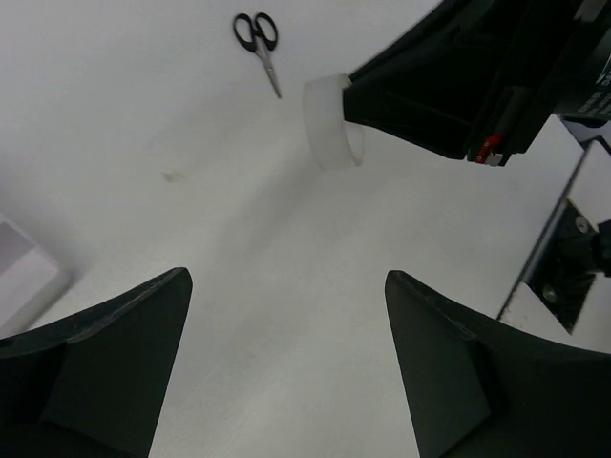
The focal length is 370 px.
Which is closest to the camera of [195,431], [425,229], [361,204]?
[195,431]

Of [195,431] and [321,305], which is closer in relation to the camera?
[195,431]

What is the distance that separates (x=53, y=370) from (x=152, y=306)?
46mm

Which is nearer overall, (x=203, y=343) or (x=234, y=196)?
(x=203, y=343)

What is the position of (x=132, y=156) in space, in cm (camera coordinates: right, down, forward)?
(-17.5, -8.1, 38.5)

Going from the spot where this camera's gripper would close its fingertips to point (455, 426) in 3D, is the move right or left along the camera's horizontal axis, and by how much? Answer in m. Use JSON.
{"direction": "right", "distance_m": 0.041}

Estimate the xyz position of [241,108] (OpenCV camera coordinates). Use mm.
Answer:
(-72, -151, 445)

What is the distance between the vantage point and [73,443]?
7.7cm

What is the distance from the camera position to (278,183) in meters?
0.444

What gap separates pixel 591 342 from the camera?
0.607 meters

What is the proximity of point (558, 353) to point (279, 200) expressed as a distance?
386 millimetres

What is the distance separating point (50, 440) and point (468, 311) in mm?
99

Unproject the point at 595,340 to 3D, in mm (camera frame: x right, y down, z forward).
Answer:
(487, 175, 611)

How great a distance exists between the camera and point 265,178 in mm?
439

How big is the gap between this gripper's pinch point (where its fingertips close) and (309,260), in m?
0.292

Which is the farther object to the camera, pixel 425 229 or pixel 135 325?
pixel 425 229

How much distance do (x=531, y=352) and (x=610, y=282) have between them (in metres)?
0.784

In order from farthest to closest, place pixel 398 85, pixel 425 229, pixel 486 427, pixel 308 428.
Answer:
pixel 425 229 > pixel 308 428 > pixel 398 85 > pixel 486 427

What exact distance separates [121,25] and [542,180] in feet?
2.223

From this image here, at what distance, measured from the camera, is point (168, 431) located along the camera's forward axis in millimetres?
347

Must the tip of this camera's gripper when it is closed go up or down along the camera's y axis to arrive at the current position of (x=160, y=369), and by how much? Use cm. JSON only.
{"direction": "down", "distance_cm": 2.7}

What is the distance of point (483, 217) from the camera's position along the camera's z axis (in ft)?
1.868

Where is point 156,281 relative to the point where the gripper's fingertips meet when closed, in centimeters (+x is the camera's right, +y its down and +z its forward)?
(-4.4, -0.1, -2.3)

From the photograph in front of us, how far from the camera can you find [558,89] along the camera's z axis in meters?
0.150

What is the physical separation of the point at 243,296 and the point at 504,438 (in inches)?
13.73

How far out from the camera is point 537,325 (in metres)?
0.563

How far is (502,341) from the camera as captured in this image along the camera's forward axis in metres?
0.078
